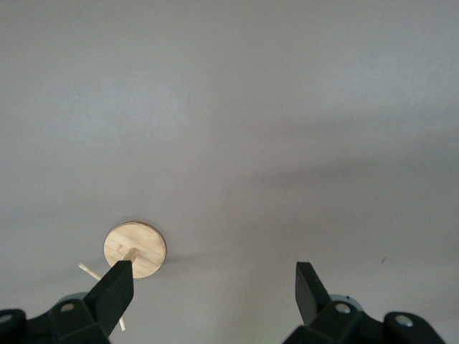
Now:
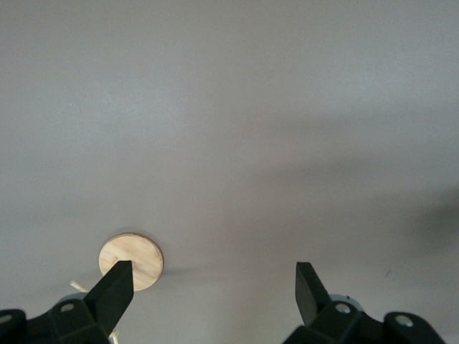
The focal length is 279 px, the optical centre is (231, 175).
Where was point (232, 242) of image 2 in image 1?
[233, 230]
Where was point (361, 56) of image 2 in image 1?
[356, 49]
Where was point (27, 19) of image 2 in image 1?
[35, 15]
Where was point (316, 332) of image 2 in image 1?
on the gripper
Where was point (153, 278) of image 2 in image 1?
[156, 265]
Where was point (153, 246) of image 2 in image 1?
[157, 235]
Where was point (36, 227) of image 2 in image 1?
[43, 216]
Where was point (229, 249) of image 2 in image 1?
[230, 236]
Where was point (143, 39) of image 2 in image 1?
[145, 33]
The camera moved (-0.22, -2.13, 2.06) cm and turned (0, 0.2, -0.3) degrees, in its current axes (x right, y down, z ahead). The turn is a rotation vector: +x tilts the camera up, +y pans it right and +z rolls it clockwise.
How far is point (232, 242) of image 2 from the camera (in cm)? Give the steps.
Match in image 1: (233, 230)
Lens distortion: small
Without the rotation = (233, 230) rotated by (0, -0.2, 0.3) degrees = (232, 230)
Disparity in y = 230 − 242 = -12 px
Pixels from centre = 230 − 175 = 55 px
Depth = (focal length × move down − pixels from centre × move ahead) ÷ disparity = (279 × (-2.13) − 55 × 2.06) ÷ (-12) = (-594.27 − 113.3) ÷ (-12) = -707.57 ÷ (-12) = 59.0 cm
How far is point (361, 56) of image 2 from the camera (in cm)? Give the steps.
Match in image 1: (356, 49)
Lens distortion: small
Without the rotation = (356, 49) rotated by (0, -0.2, 0.3) degrees = (355, 50)
Disparity in x = 355 − 361 = -6 px, too small to triangulate
Depth by eye ≈ 50.7 cm
